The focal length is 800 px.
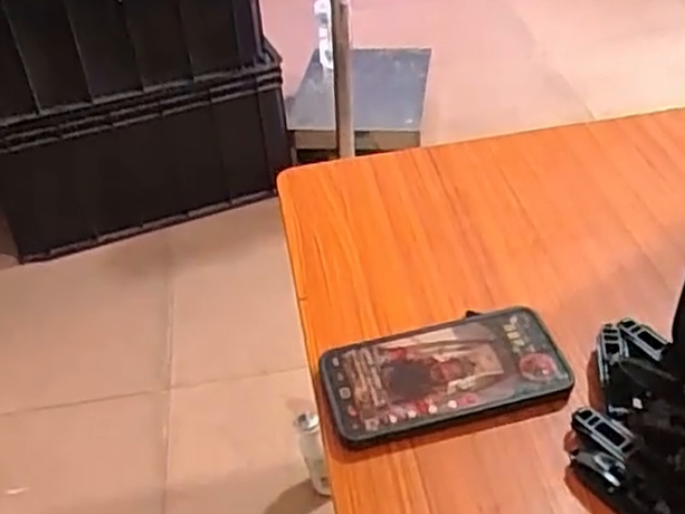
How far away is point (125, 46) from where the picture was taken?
1.539 m

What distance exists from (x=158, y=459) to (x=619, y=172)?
0.907 m

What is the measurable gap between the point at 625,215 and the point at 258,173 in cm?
122.2

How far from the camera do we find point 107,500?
1249 mm

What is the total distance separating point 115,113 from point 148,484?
0.742m

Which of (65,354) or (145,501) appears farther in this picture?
(65,354)

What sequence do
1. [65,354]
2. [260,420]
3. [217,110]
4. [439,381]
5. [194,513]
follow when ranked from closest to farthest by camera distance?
[439,381], [194,513], [260,420], [65,354], [217,110]

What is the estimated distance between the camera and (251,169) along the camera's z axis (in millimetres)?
1798

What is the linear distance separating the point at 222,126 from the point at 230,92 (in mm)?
90

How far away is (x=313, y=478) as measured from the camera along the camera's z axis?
3.926ft

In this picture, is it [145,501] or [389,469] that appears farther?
[145,501]

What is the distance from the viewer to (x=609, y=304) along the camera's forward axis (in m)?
0.585

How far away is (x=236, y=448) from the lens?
4.260 feet

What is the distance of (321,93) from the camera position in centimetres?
209.7

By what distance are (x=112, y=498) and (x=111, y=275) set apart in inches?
22.18

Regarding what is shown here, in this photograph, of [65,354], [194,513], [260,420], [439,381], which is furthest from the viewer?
[65,354]

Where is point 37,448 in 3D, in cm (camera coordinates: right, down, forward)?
(-51.1, 32.1, 135.1)

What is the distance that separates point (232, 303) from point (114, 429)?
0.328 meters

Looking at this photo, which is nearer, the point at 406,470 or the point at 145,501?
the point at 406,470

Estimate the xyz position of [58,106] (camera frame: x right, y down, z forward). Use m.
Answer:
(-0.547, -0.290, 1.551)

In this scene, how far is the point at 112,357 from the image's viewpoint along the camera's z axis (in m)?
1.505

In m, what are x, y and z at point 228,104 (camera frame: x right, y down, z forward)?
(-0.238, -0.319, 1.673)

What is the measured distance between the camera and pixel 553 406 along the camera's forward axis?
521 mm
